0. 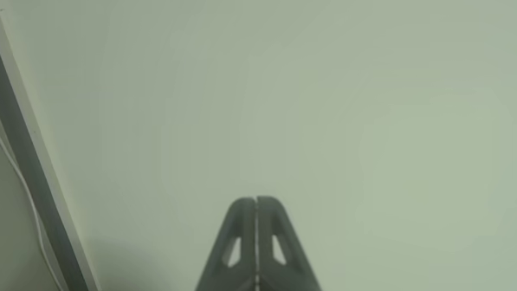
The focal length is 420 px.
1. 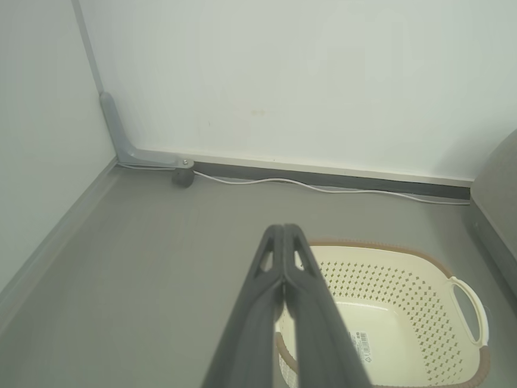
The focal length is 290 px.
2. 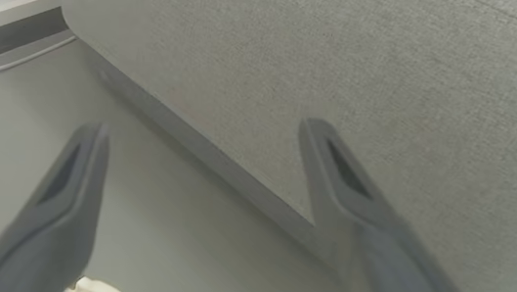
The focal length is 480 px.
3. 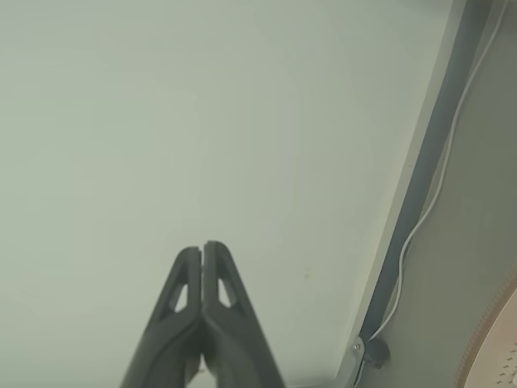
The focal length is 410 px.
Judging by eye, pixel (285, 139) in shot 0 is 776 mm from the camera.
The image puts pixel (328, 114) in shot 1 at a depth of 766 mm.
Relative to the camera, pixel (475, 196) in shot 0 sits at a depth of 795 mm.
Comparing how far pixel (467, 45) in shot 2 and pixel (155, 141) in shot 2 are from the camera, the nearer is pixel (467, 45) in shot 2.
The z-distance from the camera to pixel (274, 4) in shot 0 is 675 mm.
